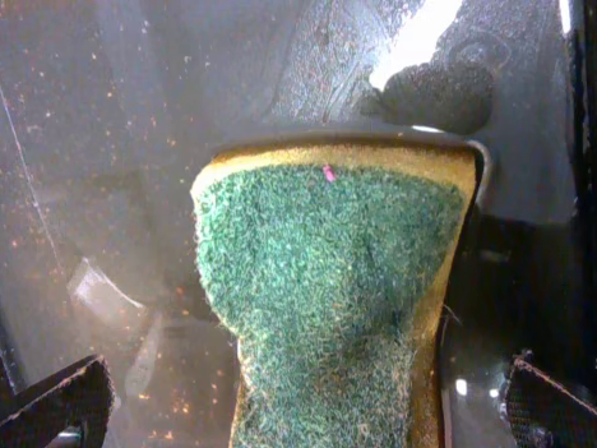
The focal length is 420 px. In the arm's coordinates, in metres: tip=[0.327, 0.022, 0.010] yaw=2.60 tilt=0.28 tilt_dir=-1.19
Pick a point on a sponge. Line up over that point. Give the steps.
Sponge: pixel (329, 221)
Going straight down, the gripper lands at: (320, 345)
Gap right in the image: about 0.003 m
Gap up in the image: about 0.036 m
Image right, in the arm's axes = (cos(yaw), sin(yaw)) = (cos(2.60), sin(2.60)) = (-0.857, 0.516)
Image up, in the arm's axes = (-sin(yaw), cos(yaw)) = (-0.516, -0.857)
Move = gap right * image right + gap up * image up = 0.003 * (-0.857, 0.516) + 0.036 * (-0.516, -0.857) = (-0.021, -0.029) m
Goal = tip + move = (0.327, 0.022) + (-0.021, -0.029) = (0.306, -0.007) m
Length of the move = sqrt((-0.021)^2 + (-0.029)^2) = 0.036 m
Lined up already (within 0.02 m)? 0.036 >= 0.02, so no
